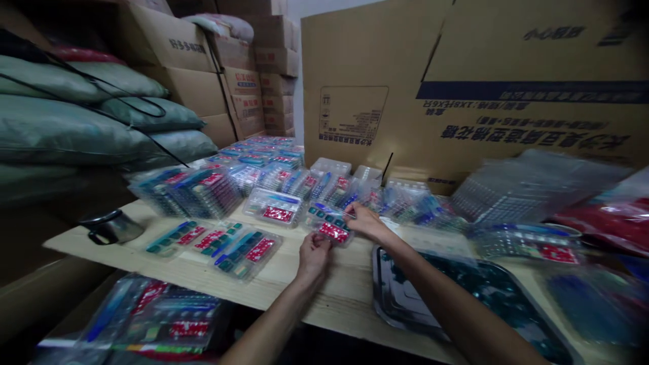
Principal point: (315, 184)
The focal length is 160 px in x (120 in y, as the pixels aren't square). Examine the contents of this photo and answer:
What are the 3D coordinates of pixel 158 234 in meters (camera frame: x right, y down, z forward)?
(-0.477, 0.203, 0.490)

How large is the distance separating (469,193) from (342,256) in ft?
1.532

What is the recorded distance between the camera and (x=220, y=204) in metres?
0.531

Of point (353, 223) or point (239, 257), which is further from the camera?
point (239, 257)

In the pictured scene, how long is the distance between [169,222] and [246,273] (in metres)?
0.416

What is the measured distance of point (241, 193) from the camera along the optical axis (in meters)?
0.642

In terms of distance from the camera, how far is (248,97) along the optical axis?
60.56 inches

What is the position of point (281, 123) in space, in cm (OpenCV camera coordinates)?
(-42.9, -101.5, 202.9)

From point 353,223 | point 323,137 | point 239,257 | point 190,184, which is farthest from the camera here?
point 323,137

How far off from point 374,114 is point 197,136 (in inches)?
43.51

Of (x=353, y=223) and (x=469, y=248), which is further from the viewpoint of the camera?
(x=469, y=248)

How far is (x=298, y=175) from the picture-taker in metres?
0.625

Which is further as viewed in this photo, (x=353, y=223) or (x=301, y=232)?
(x=301, y=232)

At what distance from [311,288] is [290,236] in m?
0.216

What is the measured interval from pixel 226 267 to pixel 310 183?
417 millimetres

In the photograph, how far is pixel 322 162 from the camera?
0.694 metres

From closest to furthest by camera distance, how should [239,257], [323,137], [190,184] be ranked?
[239,257]
[190,184]
[323,137]

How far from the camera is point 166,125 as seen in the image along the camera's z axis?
34.42 inches

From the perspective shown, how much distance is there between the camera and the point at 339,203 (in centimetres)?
53.3

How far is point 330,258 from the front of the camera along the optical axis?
0.425 meters

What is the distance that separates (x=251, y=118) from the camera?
171.5 cm

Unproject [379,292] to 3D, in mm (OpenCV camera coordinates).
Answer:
(137, 304, 343)

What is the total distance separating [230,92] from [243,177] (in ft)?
4.162
